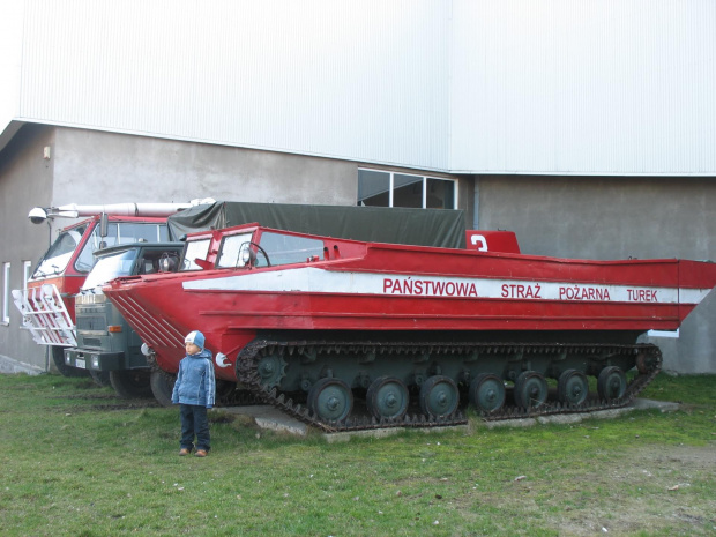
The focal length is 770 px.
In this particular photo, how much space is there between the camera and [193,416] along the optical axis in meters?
7.88

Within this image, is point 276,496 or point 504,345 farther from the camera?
point 504,345

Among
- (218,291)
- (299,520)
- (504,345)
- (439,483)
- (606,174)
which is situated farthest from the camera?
(606,174)

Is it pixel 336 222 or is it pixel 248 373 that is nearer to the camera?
pixel 248 373

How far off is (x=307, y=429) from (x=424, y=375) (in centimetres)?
183

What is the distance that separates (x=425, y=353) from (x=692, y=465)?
322 cm

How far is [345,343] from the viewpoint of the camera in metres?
8.63

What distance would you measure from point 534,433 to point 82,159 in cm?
950

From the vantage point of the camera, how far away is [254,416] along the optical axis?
9.71 metres

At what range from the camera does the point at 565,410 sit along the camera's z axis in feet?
34.5

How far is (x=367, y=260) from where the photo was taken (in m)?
8.57

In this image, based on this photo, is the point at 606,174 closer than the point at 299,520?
No

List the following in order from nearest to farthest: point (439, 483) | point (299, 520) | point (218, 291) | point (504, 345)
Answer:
point (299, 520), point (439, 483), point (218, 291), point (504, 345)

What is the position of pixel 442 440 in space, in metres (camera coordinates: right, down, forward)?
(0.96, 1.94, 8.66)

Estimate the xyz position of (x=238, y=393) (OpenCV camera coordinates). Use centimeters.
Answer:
(-170, 177, 1091)

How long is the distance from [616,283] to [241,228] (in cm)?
541

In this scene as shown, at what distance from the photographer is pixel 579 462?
24.5 ft

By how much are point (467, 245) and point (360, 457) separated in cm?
539

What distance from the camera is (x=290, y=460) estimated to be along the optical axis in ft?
24.3

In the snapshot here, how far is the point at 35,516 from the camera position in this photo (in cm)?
553

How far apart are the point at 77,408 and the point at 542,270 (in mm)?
6749

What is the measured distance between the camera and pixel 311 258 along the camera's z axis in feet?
28.8

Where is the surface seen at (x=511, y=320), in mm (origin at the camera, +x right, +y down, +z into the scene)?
(1957, 665, 9820)
